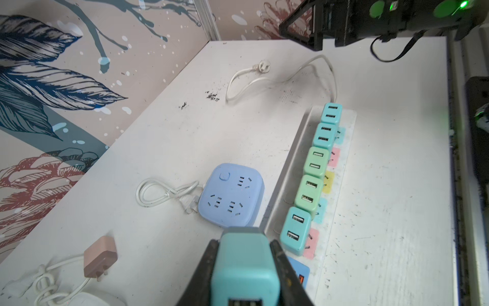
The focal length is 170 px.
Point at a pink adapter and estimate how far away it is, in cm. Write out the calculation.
Location: (99, 253)
Edge pixels: (89, 246), (108, 268)
Apparent span = √((108 − 89)² + (268 − 246)²) = 29 px
True span ≈ 5.0 cm
Distance from the camera = focal length × true span / apparent span = 170 × 5.0 / 29 = 29.3 cm
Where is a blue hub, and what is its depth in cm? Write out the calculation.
Location: (232, 196)
Edge pixels: (205, 186), (260, 205)
Apparent span = √((260 − 205)² + (205 − 186)²) = 58 px
True span ≈ 10.1 cm
Distance from the camera = focal length × true span / apparent span = 170 × 10.1 / 58 = 29.6 cm
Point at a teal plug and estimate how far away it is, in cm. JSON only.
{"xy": [246, 267], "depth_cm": 6.4}
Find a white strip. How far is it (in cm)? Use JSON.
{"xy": [292, 164], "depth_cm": 28.3}
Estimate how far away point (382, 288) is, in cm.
20.0
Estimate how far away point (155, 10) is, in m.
0.55
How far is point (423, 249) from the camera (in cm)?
20.8
